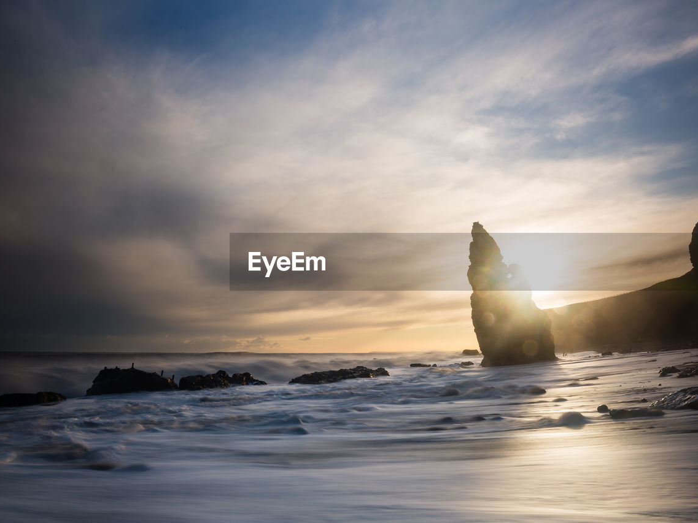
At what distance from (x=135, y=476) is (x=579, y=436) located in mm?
5687

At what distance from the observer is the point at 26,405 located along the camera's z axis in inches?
571

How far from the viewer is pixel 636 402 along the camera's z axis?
24.9 ft

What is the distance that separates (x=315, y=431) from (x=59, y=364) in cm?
4615

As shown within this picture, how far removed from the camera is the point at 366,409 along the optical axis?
12248 millimetres

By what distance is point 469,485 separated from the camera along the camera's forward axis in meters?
3.70

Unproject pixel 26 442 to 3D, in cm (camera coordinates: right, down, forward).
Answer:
(-610, 344, 772)

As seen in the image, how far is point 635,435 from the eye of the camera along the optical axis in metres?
4.98

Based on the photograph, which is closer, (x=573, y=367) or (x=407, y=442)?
(x=407, y=442)

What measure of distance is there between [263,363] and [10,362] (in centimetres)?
2979

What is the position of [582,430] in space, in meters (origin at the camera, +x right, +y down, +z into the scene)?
(3.30, 2.39, 5.78)

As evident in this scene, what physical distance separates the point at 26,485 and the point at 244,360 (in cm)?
6907

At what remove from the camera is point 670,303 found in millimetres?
58582

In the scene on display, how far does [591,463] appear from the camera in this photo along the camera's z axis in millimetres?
3910

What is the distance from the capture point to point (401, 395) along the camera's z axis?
51.4 ft

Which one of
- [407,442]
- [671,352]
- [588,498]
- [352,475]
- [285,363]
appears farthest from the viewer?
[285,363]

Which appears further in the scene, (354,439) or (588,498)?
(354,439)

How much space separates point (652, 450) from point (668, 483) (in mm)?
1325

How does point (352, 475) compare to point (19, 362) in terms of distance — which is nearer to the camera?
point (352, 475)

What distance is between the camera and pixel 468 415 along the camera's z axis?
9.18 m

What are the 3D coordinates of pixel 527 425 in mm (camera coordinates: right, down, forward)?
(3007, 2787, 6927)

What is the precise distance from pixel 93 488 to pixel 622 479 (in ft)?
17.0

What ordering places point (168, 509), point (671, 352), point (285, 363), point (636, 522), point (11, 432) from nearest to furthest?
point (636, 522), point (168, 509), point (11, 432), point (671, 352), point (285, 363)
